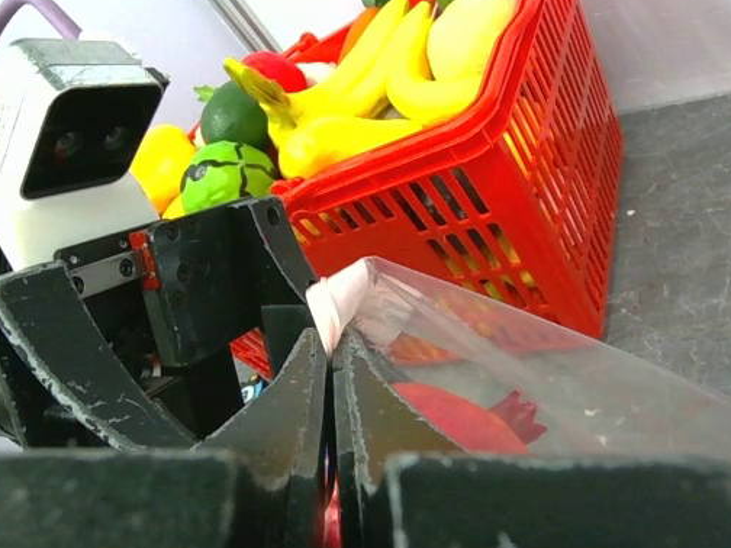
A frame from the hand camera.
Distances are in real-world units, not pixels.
distance pixel x=315, y=380 to pixel x=514, y=193: 11.5 inches
depth order pixel x=380, y=213 vs pixel x=163, y=313 - farther: pixel x=380, y=213
measured distance pixel x=95, y=396 to pixel x=406, y=150: 9.5 inches
depth difference (pixel x=406, y=150 farther than pixel x=125, y=168): 5.6 inches
